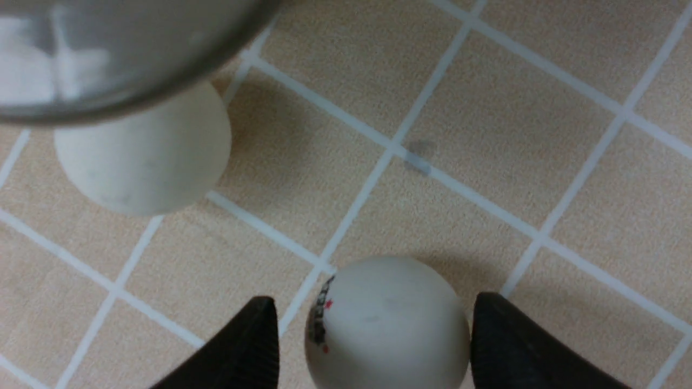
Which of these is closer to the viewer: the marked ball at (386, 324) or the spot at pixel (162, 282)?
the marked ball at (386, 324)
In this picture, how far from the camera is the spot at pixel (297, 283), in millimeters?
approx. 141 millimeters
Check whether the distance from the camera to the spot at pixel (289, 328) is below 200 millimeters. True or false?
true
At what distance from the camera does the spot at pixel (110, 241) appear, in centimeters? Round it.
approx. 14 centimeters
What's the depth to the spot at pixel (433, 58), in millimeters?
approx. 134 millimeters
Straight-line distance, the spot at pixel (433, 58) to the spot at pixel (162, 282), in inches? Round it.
approx. 4 inches
